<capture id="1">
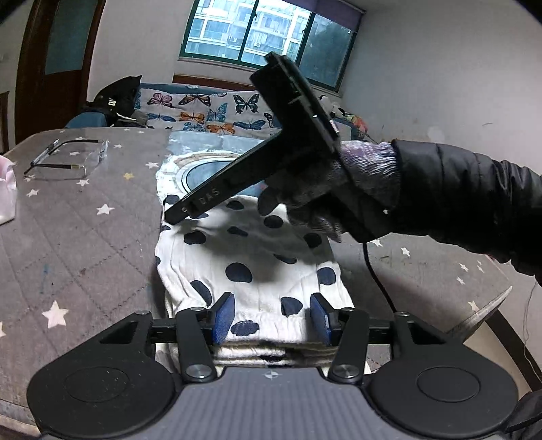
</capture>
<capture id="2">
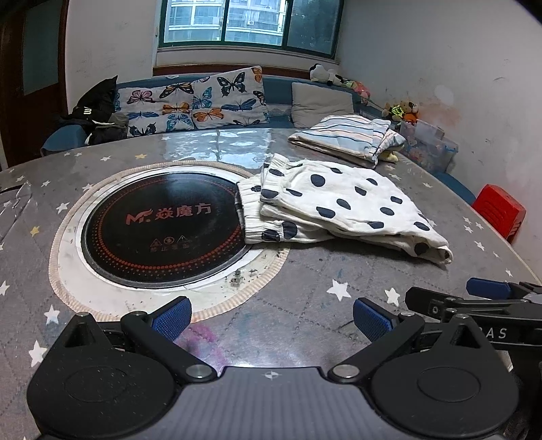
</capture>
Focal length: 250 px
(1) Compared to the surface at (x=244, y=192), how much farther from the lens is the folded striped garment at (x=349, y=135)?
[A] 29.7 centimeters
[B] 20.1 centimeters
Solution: B
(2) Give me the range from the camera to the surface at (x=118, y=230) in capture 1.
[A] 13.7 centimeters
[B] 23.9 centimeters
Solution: B
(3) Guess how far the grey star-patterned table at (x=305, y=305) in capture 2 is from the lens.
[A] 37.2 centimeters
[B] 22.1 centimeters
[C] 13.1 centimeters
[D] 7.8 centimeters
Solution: B
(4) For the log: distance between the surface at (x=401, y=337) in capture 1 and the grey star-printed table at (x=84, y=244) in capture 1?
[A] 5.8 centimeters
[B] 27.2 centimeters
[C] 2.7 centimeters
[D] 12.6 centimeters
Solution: B
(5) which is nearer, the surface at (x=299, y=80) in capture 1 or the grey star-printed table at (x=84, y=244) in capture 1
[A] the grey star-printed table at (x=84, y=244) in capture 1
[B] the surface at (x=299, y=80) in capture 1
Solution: B
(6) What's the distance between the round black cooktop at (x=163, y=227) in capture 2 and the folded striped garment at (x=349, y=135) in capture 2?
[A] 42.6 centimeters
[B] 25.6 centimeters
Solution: A
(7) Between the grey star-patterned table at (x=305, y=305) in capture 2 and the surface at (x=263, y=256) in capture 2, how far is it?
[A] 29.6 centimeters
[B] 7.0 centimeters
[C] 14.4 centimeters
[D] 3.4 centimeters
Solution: B
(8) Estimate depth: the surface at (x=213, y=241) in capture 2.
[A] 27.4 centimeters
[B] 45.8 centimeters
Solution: A
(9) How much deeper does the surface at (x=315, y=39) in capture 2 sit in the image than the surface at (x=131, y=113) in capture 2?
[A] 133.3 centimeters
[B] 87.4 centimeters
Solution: B
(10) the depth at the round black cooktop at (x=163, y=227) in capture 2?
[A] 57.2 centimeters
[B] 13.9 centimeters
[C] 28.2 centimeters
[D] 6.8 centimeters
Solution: C
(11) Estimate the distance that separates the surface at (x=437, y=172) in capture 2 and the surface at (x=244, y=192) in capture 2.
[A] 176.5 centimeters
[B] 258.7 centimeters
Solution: A
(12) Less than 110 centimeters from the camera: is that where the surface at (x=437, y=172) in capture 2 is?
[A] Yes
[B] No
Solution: B
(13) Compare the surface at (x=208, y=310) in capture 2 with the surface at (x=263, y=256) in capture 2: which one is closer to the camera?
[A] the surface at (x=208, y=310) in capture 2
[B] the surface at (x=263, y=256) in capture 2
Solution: A
